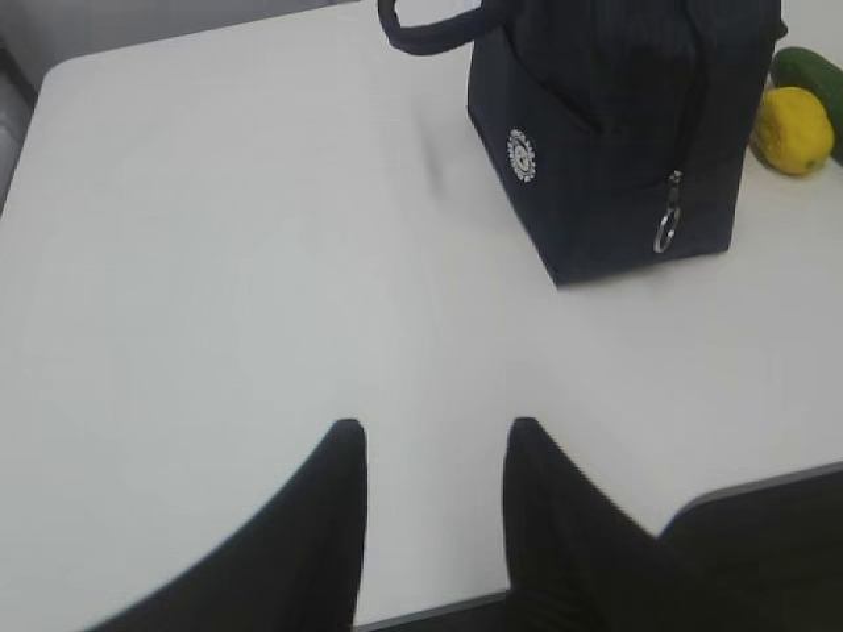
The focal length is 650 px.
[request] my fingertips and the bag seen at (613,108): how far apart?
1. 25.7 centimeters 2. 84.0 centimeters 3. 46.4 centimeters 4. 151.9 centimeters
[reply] 1
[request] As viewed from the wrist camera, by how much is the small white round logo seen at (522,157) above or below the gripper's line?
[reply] up 1.1 centimeters
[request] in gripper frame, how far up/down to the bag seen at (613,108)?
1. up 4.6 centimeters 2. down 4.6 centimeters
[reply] 1
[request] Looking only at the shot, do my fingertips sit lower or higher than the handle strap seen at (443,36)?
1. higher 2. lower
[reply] 2
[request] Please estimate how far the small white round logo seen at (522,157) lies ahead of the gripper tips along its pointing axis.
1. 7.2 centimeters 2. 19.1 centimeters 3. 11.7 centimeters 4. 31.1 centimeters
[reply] 4
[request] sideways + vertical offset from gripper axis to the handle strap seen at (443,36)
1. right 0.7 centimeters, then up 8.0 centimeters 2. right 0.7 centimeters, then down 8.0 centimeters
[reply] 1
